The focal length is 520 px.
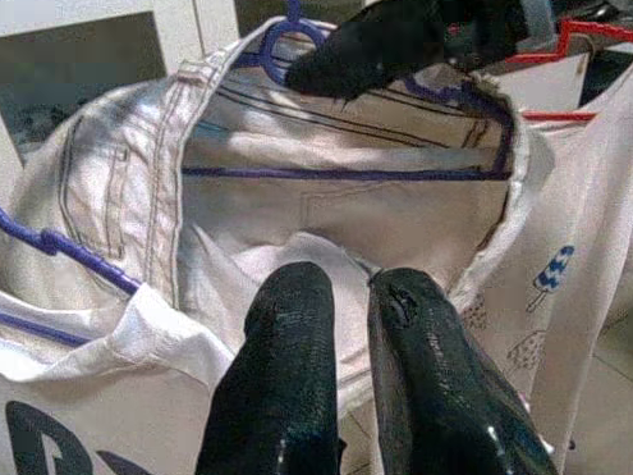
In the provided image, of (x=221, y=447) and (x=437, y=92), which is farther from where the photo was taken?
(x=437, y=92)

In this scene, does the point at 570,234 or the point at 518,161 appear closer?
the point at 518,161

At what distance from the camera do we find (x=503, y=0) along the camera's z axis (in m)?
0.21

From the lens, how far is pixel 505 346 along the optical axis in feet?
1.91

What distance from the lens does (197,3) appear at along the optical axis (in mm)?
771

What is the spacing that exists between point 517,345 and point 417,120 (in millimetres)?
360

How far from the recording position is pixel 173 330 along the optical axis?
0.19 metres

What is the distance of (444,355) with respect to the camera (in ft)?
0.22

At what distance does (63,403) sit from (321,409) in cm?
24.2

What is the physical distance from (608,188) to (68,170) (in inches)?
18.45

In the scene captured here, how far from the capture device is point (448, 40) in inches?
8.82

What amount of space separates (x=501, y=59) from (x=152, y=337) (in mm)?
187

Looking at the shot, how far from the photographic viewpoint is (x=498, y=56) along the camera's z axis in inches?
8.91

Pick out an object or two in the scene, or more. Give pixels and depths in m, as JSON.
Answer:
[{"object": "white garment", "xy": [313, 215], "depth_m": 0.367}]

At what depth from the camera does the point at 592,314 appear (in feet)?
1.82

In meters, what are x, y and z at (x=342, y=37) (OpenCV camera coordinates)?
(0.012, -0.092, 0.241)

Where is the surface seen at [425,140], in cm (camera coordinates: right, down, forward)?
(6.7, -6.0, 32.4)

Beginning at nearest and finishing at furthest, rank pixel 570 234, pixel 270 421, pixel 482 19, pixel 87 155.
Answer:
pixel 270 421
pixel 482 19
pixel 87 155
pixel 570 234
